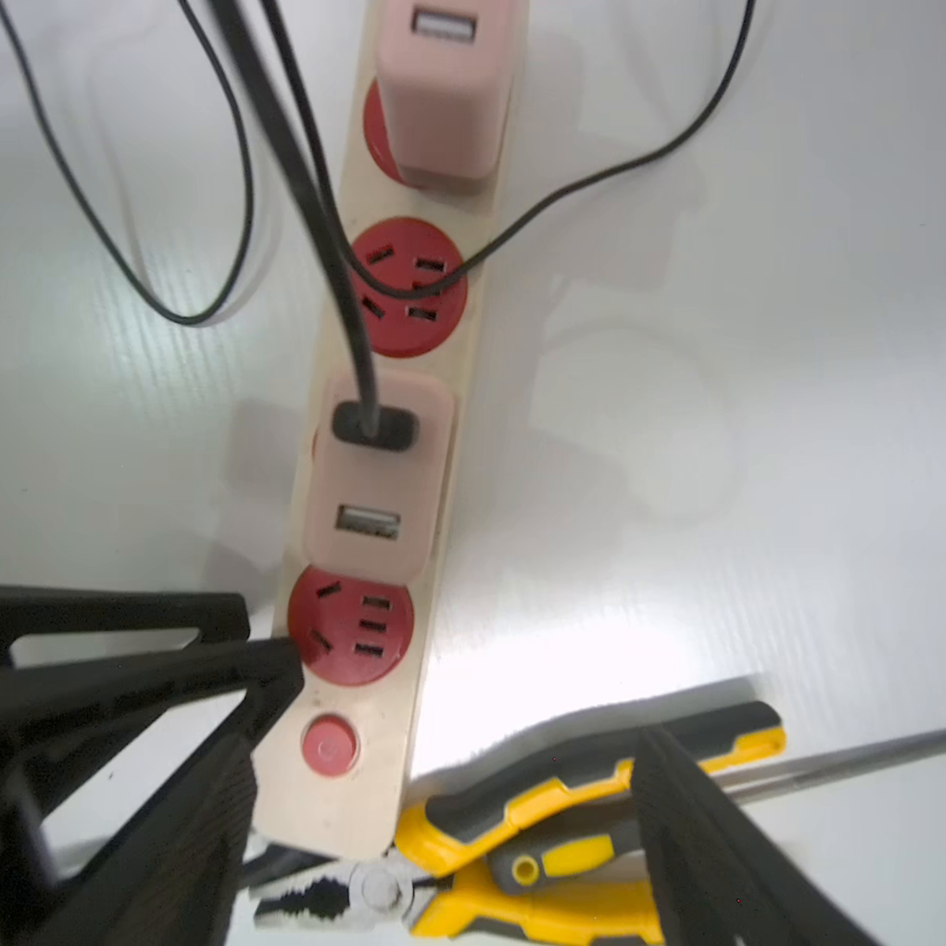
<question>Quick one: lateral offset from the jaws to the long plastic power strip @ column 333, row 816 (inches)?</question>
<answer>left: 1.3</answer>
<question>From the tips of the fingers, how far forward along the approach axis is the pale pink plug block @ column 448, row 44 (inches)? Digits only.</question>
<answer>2.5</answer>
<question>Along the gripper's pointing direction, how far is the fingertip plane from the long plastic power strip @ column 333, row 816 (inches)? Digits only.</question>
<answer>1.5</answer>
<question>What is the up/down distance the TCP must travel in the tool frame to align with the long plastic power strip @ column 333, row 816 (inches)?</question>
<answer>down: 2.9</answer>
